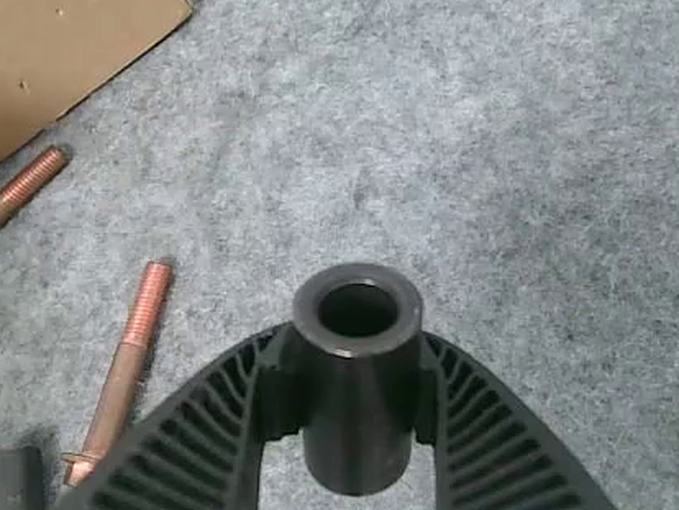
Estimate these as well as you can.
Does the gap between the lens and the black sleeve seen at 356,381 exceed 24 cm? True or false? false
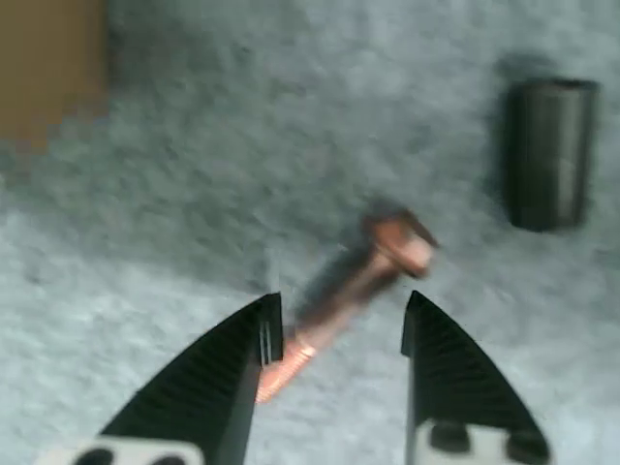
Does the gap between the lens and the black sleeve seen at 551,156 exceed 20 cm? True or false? false
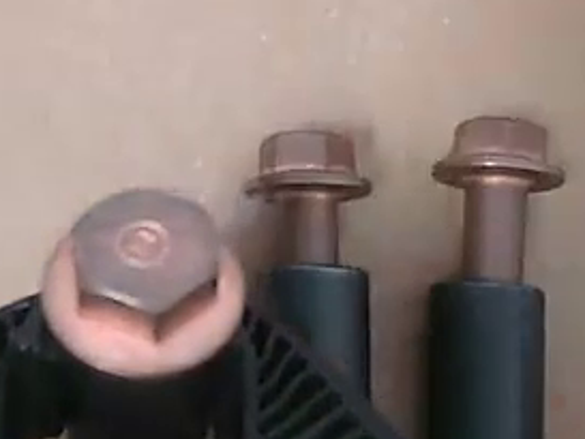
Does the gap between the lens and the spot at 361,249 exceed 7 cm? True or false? true
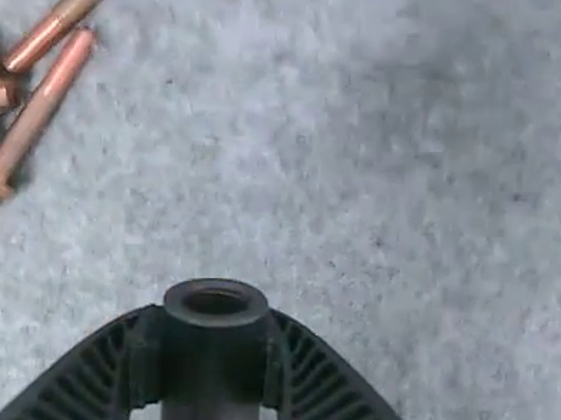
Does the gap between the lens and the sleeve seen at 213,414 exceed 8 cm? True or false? true
